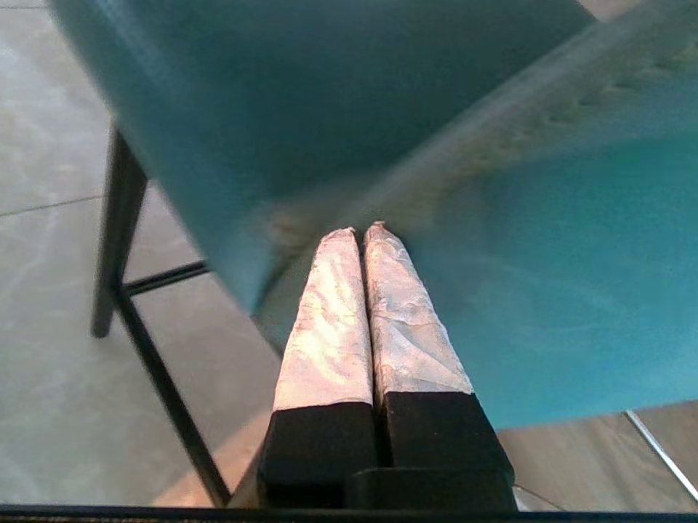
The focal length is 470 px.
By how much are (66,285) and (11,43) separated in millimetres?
653

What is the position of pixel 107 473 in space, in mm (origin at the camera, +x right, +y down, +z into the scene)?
(-331, 290, 616)

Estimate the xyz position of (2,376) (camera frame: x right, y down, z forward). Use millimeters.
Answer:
(-494, 164, 631)

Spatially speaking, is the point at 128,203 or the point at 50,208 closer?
the point at 128,203

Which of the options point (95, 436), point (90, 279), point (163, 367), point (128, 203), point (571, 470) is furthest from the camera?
point (571, 470)

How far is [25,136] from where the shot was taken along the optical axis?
0.874 m

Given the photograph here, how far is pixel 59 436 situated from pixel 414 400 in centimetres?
71.0

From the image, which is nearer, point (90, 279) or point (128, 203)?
point (128, 203)

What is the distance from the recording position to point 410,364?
0.090 meters

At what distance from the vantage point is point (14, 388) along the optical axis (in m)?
0.629

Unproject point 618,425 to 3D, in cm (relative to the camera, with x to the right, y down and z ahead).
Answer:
(56.4, 34.5, 102.4)

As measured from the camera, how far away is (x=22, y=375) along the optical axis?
25.30 inches

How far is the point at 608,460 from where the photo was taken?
964 millimetres

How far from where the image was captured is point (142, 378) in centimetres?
70.6

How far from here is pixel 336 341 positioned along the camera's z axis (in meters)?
0.094

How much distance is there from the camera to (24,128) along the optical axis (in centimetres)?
88.3

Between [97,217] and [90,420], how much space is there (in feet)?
1.223

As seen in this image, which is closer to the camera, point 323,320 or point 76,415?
point 323,320

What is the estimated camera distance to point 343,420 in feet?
0.258

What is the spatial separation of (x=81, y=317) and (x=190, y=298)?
176 mm

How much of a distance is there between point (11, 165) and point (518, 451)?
3.544ft

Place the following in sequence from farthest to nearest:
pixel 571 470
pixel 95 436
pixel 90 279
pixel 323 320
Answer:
pixel 571 470 > pixel 90 279 > pixel 95 436 > pixel 323 320

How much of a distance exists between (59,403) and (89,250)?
10.58 inches
